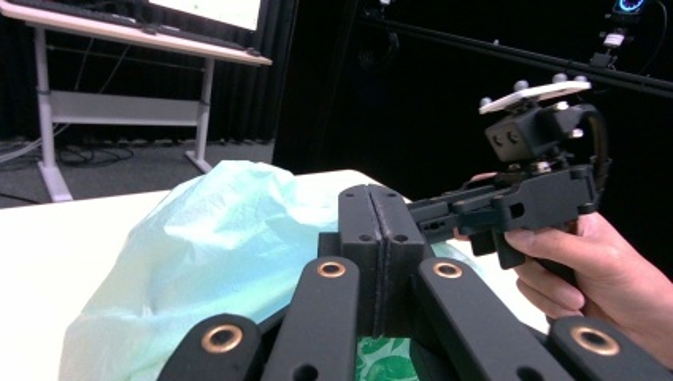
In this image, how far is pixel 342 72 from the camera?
1572 millimetres

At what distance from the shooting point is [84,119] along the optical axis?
5.402ft

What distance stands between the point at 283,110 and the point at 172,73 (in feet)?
2.991

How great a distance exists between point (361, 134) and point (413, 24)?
519 millimetres

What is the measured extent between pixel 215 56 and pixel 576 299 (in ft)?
5.561

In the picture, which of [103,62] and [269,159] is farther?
[269,159]

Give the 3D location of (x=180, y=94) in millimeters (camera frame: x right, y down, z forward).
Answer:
(-951, -585, 2086)

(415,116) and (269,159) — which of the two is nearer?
(415,116)

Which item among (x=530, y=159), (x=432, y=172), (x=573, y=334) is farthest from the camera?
(x=432, y=172)

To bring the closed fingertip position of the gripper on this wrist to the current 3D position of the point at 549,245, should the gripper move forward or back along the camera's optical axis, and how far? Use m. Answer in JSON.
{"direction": "forward", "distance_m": 0.097}

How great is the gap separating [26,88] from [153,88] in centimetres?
57.5

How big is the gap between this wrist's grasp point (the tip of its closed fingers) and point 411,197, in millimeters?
1384

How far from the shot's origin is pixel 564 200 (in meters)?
0.205

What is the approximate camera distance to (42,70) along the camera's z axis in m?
1.441

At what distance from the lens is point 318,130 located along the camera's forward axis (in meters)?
1.678

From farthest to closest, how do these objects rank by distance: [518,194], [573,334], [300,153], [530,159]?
[300,153], [530,159], [518,194], [573,334]

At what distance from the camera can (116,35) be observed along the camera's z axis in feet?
4.281

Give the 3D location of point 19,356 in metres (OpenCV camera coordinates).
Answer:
(-0.226, 0.118, 0.245)

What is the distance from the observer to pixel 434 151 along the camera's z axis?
1373 millimetres

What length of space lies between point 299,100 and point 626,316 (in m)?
1.480

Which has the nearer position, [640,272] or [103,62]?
[640,272]

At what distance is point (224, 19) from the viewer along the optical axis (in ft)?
6.847

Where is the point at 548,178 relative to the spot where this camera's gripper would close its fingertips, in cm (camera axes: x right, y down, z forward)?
(11.6, -1.5, 8.9)

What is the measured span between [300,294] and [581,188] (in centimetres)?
21.3

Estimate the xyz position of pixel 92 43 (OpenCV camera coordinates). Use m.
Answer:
(-1.214, -0.733, 1.701)

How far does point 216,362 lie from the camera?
0.053m

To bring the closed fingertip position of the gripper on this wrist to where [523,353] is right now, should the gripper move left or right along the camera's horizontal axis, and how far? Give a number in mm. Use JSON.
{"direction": "right", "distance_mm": 19}
